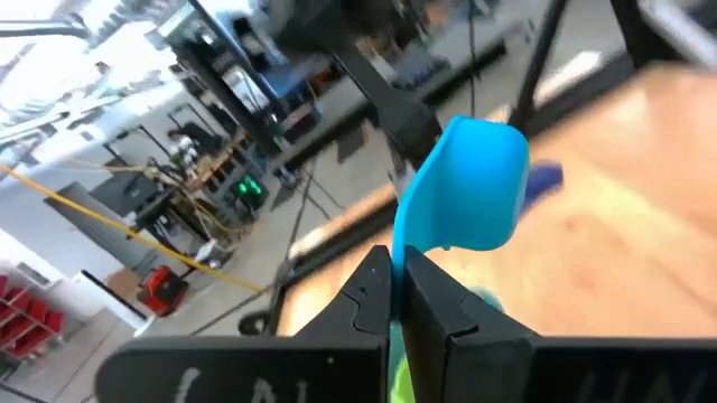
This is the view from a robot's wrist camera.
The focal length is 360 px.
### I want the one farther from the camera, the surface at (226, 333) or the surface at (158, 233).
the surface at (158, 233)

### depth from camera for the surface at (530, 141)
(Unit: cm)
It's roughly 59 cm from the lens.

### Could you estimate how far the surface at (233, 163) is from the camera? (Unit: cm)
Looks like 485 cm.

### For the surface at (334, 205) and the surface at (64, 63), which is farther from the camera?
Probably the surface at (64, 63).

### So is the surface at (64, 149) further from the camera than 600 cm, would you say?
no

